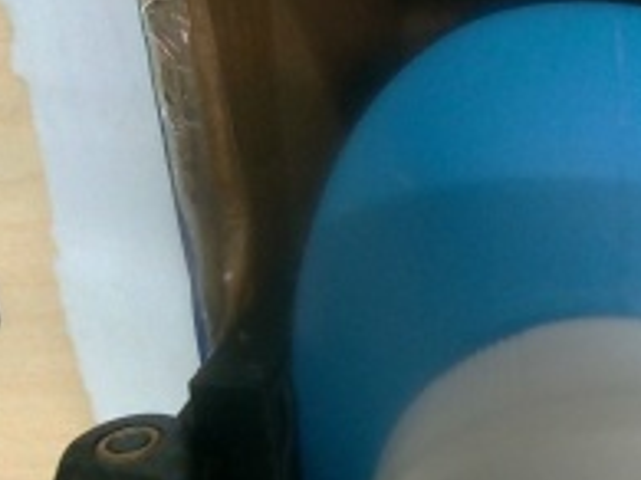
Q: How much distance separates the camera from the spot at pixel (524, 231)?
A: ~6.6 cm
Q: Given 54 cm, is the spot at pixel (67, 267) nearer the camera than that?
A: yes
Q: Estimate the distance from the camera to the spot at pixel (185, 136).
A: ~8.3 cm
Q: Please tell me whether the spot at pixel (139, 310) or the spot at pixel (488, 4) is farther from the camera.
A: the spot at pixel (139, 310)
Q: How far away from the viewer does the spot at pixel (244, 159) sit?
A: ~9.2 cm
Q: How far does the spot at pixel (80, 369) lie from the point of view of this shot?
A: ~32.6 cm
